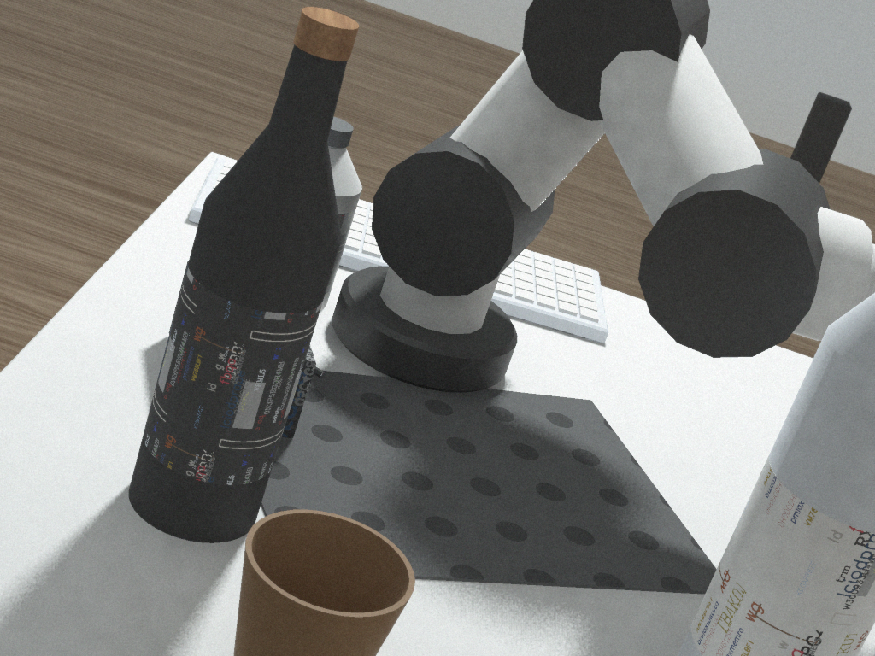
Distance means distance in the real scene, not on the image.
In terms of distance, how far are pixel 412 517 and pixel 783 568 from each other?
9.88 inches

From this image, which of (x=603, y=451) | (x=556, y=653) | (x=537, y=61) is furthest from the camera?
(x=603, y=451)

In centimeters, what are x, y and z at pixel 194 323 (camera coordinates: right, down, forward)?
(-13.0, -0.3, 83.8)

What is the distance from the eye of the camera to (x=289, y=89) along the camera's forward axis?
2.629 ft

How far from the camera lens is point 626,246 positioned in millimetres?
4041

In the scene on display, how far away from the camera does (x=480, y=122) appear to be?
3.586ft

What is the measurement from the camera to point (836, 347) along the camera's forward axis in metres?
0.793

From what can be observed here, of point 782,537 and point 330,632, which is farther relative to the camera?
point 782,537

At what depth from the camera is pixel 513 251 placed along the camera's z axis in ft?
3.593

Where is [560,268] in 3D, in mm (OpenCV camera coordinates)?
(109, -53, 1391)

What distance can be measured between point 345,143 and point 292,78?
0.357 meters

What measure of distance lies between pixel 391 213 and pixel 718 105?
24.4 centimetres

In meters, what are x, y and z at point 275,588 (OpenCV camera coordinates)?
(-0.075, 0.122, 0.731)

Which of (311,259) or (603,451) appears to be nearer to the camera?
(311,259)

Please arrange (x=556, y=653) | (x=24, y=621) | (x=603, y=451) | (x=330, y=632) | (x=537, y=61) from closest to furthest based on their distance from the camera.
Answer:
(x=330, y=632), (x=24, y=621), (x=556, y=653), (x=537, y=61), (x=603, y=451)

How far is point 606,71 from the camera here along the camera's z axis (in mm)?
1023

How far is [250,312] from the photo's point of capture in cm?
82.5

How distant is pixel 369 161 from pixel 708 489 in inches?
116.43

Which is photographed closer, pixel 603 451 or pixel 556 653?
pixel 556 653

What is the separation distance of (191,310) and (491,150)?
12.59 inches

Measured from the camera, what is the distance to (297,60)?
0.795 meters

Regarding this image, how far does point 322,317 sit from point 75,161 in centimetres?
237.8

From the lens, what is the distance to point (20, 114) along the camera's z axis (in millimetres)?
3583
